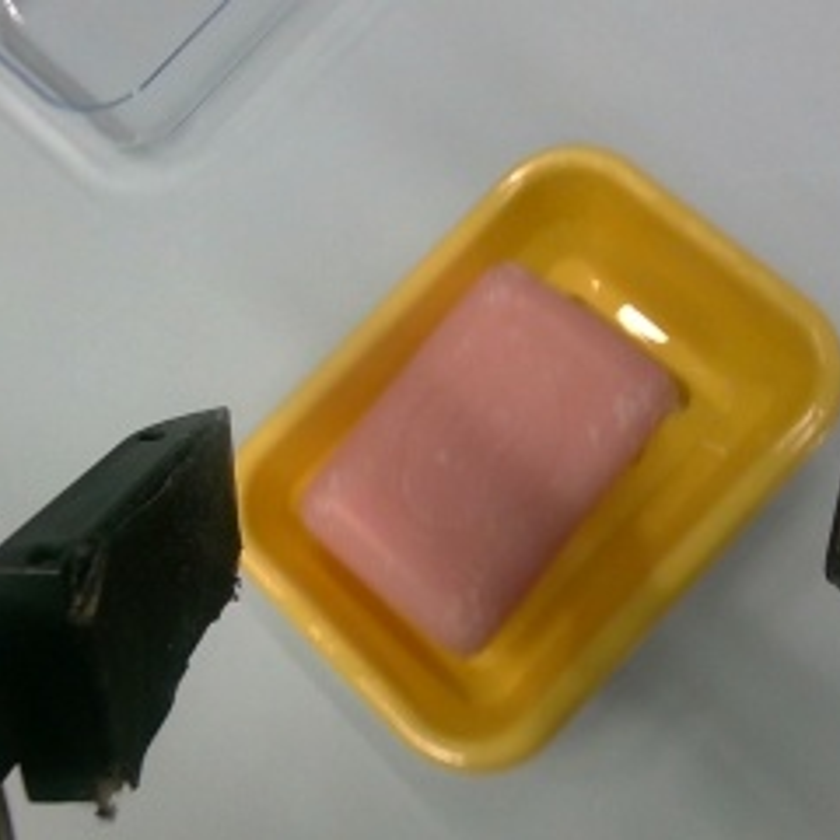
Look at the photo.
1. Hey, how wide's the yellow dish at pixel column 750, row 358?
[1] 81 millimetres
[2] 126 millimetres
[2] 126 millimetres
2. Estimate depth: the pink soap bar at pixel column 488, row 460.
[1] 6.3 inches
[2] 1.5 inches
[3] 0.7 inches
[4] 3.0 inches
[1] 6.3 inches
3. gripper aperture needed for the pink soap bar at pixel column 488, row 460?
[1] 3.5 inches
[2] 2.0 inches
[2] 2.0 inches
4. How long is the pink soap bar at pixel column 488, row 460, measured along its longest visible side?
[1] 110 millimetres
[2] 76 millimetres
[2] 76 millimetres
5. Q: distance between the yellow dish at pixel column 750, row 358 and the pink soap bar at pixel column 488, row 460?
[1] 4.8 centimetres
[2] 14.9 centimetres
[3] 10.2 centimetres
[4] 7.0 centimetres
[4] 7.0 centimetres
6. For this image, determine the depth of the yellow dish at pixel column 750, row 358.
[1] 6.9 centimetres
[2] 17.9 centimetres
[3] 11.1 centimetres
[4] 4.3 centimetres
[2] 17.9 centimetres
